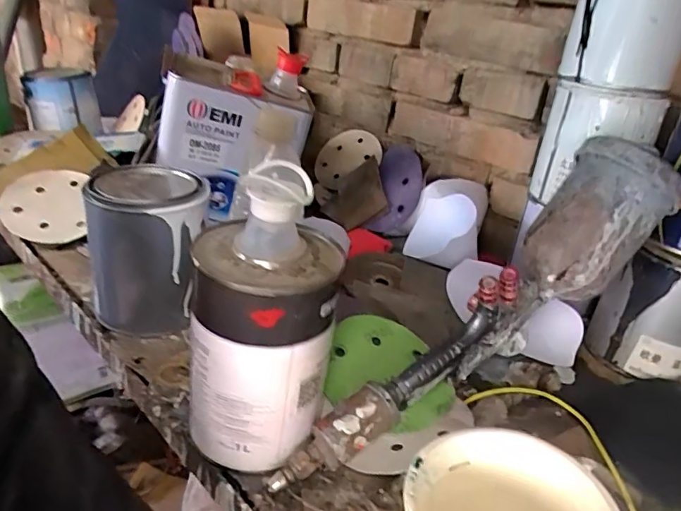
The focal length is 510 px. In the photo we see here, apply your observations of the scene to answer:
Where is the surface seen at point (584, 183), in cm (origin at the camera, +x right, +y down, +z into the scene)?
(21.4, -6.3, 45.0)

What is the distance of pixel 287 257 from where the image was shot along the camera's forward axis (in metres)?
0.320

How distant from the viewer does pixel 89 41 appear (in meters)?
1.376

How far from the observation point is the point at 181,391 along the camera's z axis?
42.4cm

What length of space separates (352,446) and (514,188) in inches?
18.40

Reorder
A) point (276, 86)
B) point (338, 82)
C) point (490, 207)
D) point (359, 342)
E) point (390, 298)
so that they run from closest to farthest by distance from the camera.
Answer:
point (359, 342) → point (390, 298) → point (276, 86) → point (490, 207) → point (338, 82)

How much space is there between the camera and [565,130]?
1.681 ft

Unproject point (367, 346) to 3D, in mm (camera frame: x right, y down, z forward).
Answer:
(25, 82, 465)

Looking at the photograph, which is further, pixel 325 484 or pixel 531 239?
pixel 531 239

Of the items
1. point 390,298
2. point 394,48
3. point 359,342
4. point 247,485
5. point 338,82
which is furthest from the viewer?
point 338,82

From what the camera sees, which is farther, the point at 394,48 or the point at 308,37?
the point at 308,37

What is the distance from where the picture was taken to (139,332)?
19.36 inches

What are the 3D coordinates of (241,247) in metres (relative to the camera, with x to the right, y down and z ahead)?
(-0.062, -0.005, 0.322)

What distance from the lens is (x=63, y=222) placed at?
2.054 ft

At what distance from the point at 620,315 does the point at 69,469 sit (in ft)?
1.612

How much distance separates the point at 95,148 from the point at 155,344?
0.366 m

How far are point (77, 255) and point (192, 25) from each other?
0.619 metres

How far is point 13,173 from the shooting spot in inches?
24.90

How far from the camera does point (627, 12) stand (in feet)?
1.391

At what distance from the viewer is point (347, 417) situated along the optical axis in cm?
36.2

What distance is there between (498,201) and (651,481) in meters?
0.400

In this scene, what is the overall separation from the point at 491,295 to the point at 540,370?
0.131 metres

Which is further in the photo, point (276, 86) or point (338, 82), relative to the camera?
point (338, 82)
